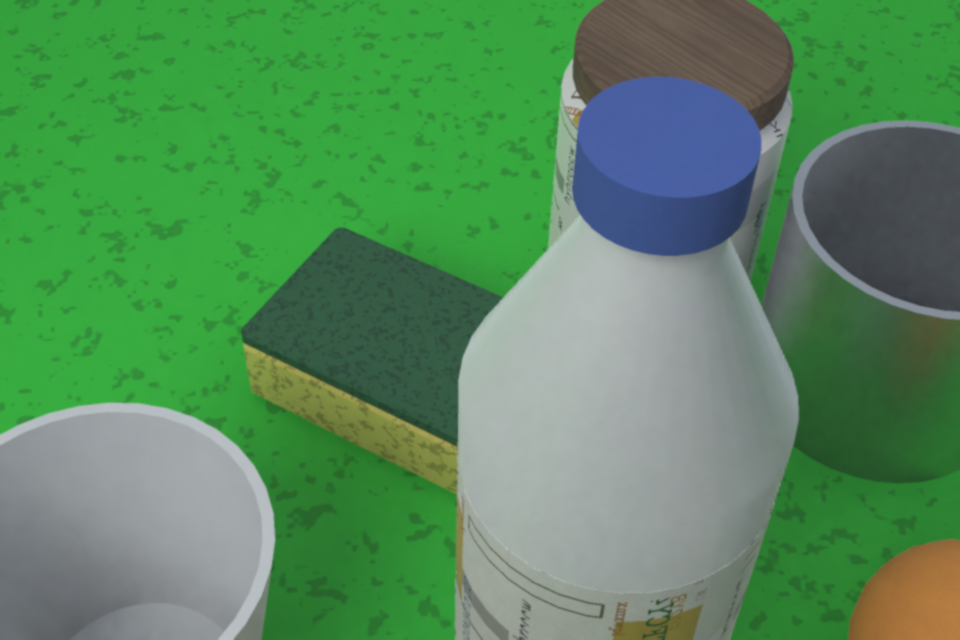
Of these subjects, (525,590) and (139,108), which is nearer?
(525,590)

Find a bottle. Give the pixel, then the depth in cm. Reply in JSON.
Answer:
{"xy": [627, 393], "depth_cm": 23.5}

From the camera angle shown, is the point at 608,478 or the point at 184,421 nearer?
the point at 608,478

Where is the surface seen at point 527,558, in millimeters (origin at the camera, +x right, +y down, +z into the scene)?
(9, 47, 264)

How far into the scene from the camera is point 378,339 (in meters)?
0.432

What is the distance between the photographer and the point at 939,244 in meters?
0.465

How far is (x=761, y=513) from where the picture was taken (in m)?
0.262

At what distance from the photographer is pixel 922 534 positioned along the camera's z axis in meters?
0.425

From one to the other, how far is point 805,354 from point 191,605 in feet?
0.665

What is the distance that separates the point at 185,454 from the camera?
1.169 ft

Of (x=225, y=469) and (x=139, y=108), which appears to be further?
(x=139, y=108)

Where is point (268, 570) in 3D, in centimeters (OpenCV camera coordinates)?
(-5.1, 6.0, 32.1)

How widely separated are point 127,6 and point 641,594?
1.433 ft

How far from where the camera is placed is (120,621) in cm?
39.5

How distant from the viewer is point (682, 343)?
231 millimetres

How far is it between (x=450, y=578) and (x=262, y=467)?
2.92 inches

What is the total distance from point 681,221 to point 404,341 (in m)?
0.227

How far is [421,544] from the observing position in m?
0.419
